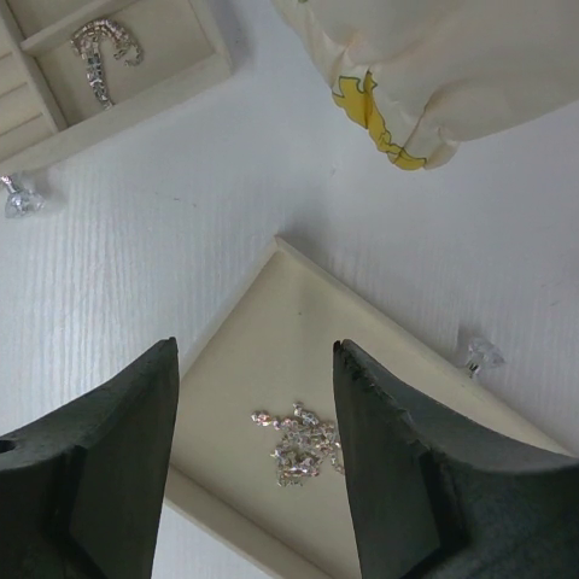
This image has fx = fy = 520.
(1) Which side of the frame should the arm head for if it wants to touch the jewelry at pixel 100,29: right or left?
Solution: left
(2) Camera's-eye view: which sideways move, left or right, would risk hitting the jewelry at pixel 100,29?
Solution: left
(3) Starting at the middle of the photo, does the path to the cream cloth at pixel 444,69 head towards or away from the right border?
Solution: towards
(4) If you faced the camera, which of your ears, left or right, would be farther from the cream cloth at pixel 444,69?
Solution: right
